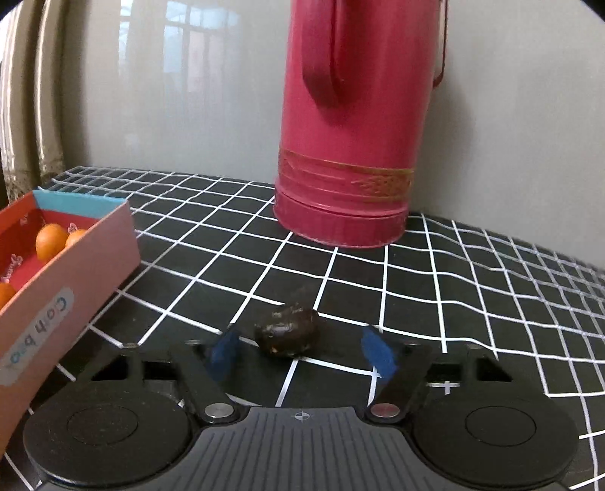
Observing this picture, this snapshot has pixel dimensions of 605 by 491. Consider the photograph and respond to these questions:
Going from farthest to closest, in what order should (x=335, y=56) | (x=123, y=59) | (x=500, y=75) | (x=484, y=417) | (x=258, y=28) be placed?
1. (x=123, y=59)
2. (x=258, y=28)
3. (x=500, y=75)
4. (x=335, y=56)
5. (x=484, y=417)

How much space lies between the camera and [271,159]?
1.265 feet

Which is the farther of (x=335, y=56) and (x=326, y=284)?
(x=326, y=284)

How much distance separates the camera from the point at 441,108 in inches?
11.26

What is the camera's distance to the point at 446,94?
27.5 cm

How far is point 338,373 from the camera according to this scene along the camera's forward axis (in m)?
0.148

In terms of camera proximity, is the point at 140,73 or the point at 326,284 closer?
the point at 326,284

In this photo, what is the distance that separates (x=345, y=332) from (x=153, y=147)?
458 mm

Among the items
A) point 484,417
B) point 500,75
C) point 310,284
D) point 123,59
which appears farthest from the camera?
point 123,59

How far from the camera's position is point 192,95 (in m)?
0.362

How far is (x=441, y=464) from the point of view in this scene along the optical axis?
0.037m

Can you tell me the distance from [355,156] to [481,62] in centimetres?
24.9

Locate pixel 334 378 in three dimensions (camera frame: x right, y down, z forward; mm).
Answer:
(19, 65, 145)

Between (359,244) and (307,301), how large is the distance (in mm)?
89

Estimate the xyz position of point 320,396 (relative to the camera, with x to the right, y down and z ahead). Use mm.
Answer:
(11, 71, 135)

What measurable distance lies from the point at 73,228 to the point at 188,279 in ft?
0.452

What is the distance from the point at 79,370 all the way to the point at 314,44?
0.835ft

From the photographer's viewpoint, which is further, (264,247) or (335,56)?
(264,247)

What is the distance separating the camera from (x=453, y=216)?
35.2cm

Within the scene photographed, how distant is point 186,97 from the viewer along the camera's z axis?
14.40 inches

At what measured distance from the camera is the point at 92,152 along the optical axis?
469mm

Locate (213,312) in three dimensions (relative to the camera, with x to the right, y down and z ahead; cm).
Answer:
(-5.7, 3.4, 17.8)

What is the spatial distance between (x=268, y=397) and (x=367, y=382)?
0.179 feet
